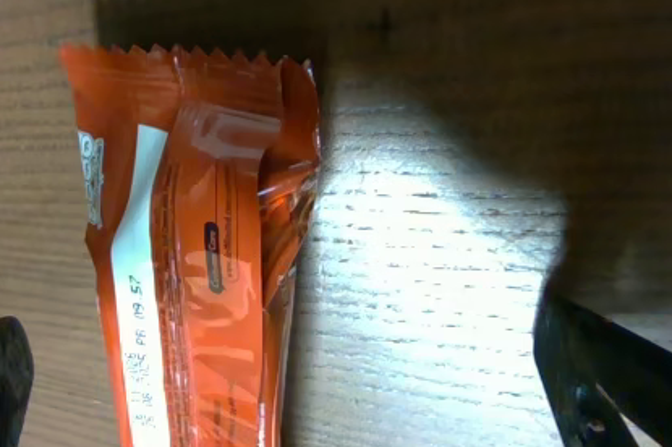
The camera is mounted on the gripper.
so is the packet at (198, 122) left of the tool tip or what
yes
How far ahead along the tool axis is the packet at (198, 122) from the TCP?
Close to 0.7cm.
